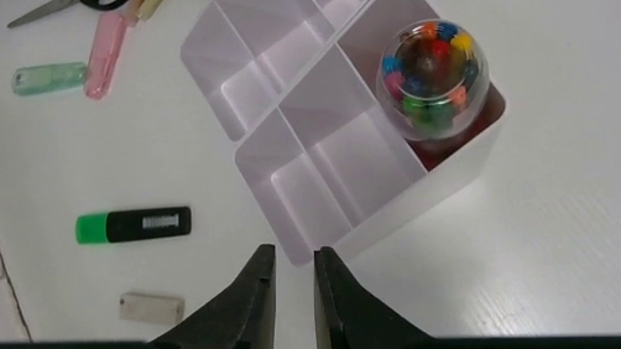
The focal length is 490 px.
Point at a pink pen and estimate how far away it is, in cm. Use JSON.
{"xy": [111, 29], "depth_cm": 45.8}
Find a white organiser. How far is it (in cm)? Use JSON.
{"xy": [282, 53], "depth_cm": 41.0}
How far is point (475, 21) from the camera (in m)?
0.373
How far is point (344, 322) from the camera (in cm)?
8.6
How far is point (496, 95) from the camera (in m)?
0.227
